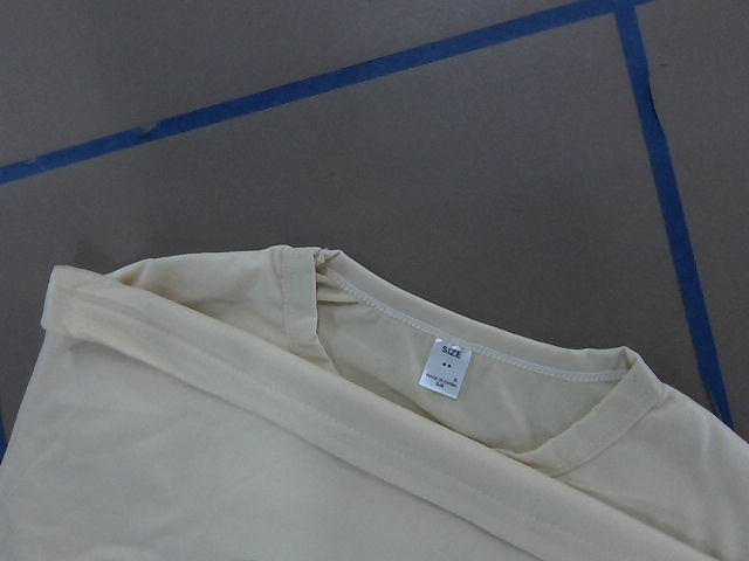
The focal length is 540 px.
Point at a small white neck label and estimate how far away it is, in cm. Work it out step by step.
Location: (442, 374)
Endpoints: (437, 392), (454, 344)
Size in pixels = √((454 - 437)² + (392 - 344)²) = 51 px
Physical size ≈ 2.7 cm
Distance from the camera = focal length · physical size / size in pixels = 540 · 2.7 / 51 = 28.6 cm
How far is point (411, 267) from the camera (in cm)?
28.4
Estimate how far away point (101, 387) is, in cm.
30.2
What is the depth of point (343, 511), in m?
0.285
